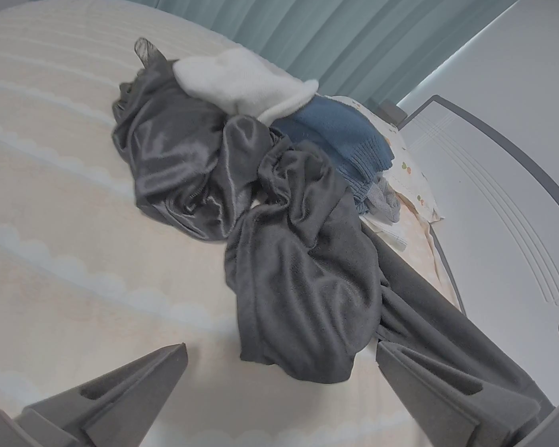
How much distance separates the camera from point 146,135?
0.477ft

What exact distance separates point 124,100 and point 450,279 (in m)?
0.802

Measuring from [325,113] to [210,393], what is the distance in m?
0.301

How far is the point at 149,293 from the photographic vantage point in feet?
0.370

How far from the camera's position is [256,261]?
0.165m

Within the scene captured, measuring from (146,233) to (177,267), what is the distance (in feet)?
0.115

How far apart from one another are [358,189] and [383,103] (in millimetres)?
1335

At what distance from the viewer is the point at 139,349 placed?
0.296ft

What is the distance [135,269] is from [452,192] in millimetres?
877

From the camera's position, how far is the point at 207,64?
0.198 m

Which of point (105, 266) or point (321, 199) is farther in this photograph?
point (321, 199)

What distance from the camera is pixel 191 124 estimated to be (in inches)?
6.54

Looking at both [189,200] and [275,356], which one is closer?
[275,356]

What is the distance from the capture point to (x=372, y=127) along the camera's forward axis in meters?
0.282

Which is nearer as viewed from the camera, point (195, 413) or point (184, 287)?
point (195, 413)

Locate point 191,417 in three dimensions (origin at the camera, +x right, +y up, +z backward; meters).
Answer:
(-0.051, -0.109, -0.081)

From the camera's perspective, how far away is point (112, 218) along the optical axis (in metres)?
0.124

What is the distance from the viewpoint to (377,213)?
0.339 meters

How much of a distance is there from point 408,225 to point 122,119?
650 mm

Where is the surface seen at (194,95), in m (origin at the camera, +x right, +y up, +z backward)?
(-0.091, 0.141, -0.198)

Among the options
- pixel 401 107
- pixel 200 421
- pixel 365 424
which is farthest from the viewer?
pixel 401 107

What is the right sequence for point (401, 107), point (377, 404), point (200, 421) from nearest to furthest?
point (200, 421)
point (377, 404)
point (401, 107)

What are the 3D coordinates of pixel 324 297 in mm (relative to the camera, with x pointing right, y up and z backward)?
(39, -62, -165)
